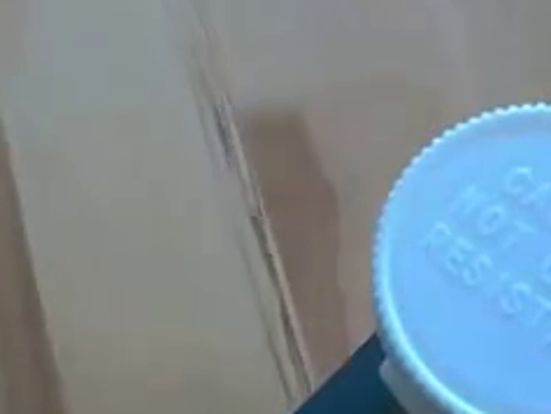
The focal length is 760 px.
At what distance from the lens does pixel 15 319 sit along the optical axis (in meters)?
0.15

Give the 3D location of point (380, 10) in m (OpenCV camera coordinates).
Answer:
(0.022, -0.041, 0.158)

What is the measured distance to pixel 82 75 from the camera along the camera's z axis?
163 millimetres

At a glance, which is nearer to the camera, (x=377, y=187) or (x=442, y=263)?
(x=442, y=263)

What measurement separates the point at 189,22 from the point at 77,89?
2.6 centimetres

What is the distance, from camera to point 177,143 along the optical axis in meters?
0.16

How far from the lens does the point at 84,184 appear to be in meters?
0.16

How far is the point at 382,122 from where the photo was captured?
0.15 meters

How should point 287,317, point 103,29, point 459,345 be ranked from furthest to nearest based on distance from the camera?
point 103,29, point 287,317, point 459,345

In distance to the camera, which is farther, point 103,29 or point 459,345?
point 103,29

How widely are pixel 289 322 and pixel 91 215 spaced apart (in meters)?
0.04

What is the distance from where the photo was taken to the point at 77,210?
6.10 inches

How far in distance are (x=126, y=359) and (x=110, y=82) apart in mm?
56

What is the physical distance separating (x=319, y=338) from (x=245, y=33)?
0.07 meters

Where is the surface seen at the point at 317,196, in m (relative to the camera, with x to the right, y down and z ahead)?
(0.009, -0.002, 0.149)

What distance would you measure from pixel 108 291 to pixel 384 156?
5.9 centimetres

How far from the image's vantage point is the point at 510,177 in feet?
0.19

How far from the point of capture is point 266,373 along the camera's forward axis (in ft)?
0.47

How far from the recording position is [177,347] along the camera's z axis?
14.5cm

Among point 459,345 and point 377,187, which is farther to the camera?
point 377,187

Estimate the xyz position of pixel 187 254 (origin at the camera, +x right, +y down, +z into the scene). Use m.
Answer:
(-0.016, 0.009, 0.150)

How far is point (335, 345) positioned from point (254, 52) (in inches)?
2.45

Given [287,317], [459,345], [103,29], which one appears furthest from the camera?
[103,29]
